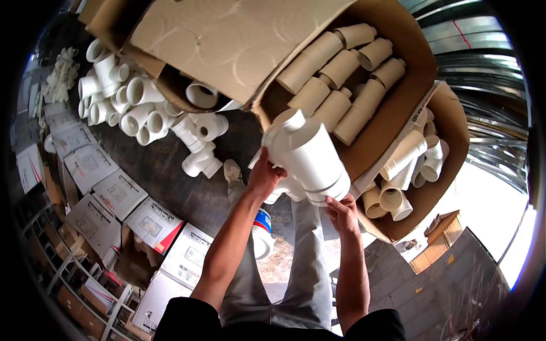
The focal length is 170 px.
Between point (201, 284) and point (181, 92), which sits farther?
point (181, 92)

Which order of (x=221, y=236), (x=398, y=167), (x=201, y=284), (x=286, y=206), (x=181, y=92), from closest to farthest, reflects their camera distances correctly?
(x=201, y=284) → (x=221, y=236) → (x=181, y=92) → (x=398, y=167) → (x=286, y=206)

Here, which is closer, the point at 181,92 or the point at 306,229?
the point at 181,92

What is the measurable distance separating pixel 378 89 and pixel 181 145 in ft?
3.575

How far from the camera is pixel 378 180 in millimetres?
856

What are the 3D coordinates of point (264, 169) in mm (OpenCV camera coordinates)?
(-23, 6, 435)

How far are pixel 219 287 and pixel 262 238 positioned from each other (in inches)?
23.08

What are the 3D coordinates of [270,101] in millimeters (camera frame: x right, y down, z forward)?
(-18, -321, 807)

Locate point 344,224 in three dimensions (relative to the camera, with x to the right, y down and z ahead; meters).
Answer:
(0.162, 0.132, 0.362)

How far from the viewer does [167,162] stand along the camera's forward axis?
38.46 inches

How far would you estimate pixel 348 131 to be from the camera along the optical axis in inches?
27.97

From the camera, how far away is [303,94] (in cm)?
67.4

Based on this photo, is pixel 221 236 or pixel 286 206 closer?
pixel 221 236

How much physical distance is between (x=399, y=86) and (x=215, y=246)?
0.976 meters

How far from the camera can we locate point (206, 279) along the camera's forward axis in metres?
0.300

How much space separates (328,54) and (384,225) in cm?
90.5

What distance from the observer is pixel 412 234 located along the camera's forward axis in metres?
0.638

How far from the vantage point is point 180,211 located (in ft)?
3.647

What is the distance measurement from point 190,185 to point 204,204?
15.6cm

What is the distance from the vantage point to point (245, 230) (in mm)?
407

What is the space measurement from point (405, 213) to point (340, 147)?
1.557 ft

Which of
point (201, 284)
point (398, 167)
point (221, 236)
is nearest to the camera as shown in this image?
point (201, 284)

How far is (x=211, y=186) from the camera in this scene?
1.036 m
